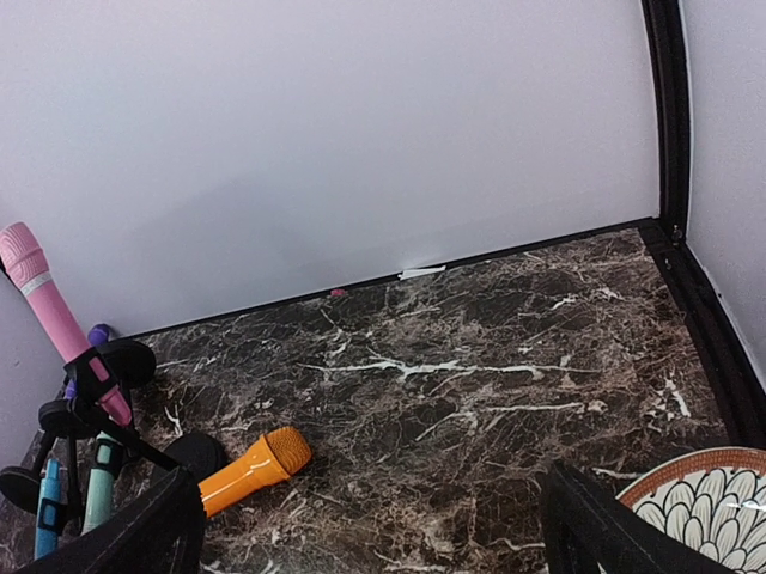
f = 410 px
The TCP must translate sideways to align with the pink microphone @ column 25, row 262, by 33 cm left.
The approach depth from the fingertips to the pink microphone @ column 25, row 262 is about 21 cm.
